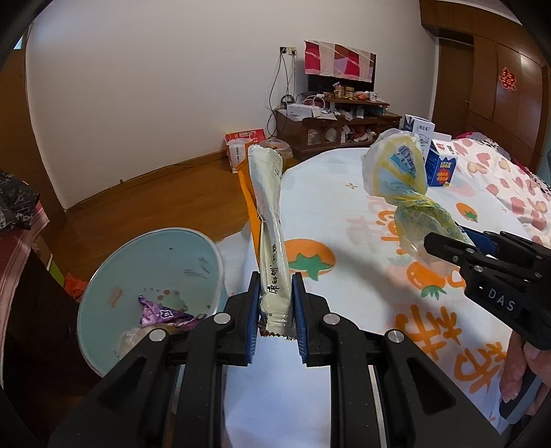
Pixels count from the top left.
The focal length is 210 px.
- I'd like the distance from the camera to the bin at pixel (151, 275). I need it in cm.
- 30.5 centimetres
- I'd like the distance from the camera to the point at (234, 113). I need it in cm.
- 173.0 centimetres
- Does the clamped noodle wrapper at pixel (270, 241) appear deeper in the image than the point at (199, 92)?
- no
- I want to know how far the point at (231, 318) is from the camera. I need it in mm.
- 76 millimetres
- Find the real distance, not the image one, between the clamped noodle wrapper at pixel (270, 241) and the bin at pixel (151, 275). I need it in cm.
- 28.7 centimetres
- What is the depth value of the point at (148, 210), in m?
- 1.369 metres
